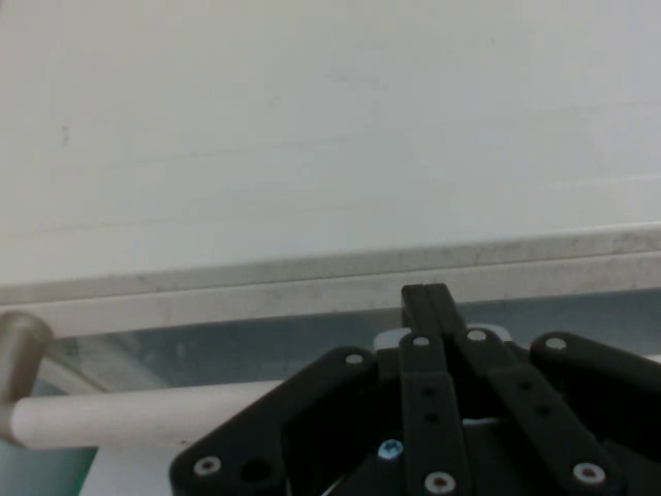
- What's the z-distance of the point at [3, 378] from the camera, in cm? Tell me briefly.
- The point at [3, 378] sits about 23.9 centimetres away.
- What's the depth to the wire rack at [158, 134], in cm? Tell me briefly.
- I can't see the wire rack here.
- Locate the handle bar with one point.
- [125, 419]
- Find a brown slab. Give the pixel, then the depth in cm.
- No brown slab in view, so I can't say.
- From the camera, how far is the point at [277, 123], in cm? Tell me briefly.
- Estimated at 25.5 centimetres.
